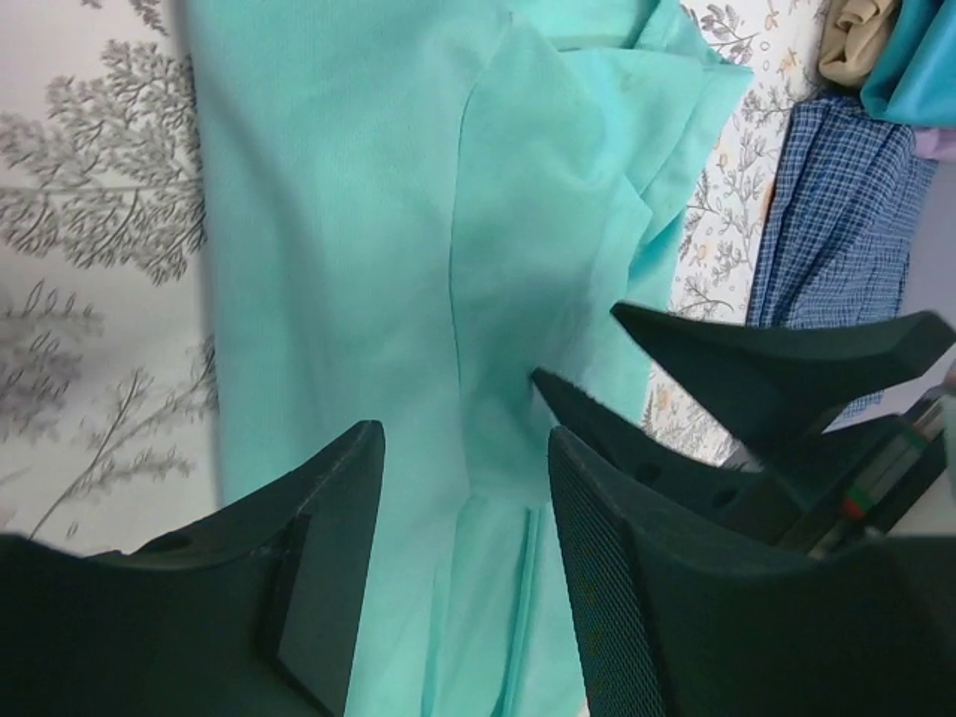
Straight-line range from the fingertips to the cloth at (858, 29): four hundred millimetres.
